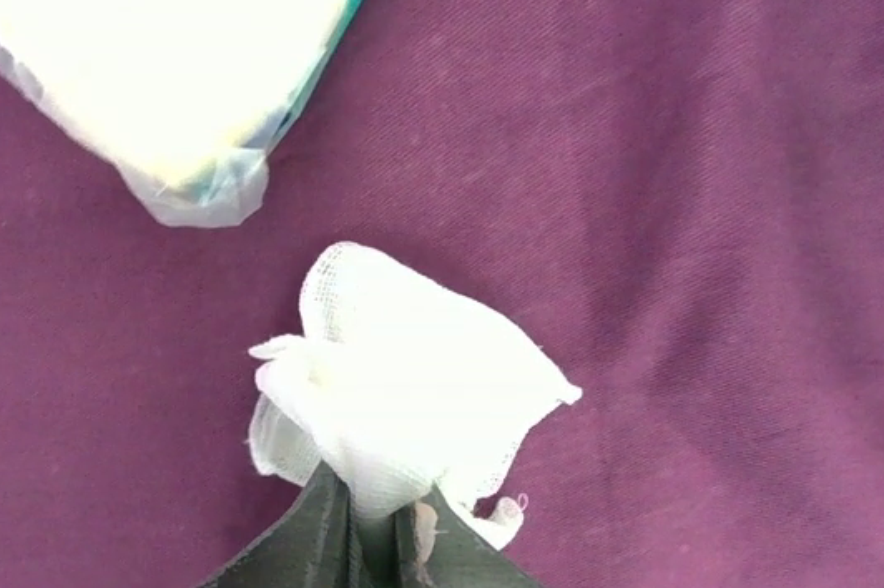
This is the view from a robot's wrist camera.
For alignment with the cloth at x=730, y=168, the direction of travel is right.
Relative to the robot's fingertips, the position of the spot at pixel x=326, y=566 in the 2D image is lower.
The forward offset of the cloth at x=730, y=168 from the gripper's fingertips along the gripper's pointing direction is 0.04m.
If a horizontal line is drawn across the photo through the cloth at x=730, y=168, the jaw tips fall below it.
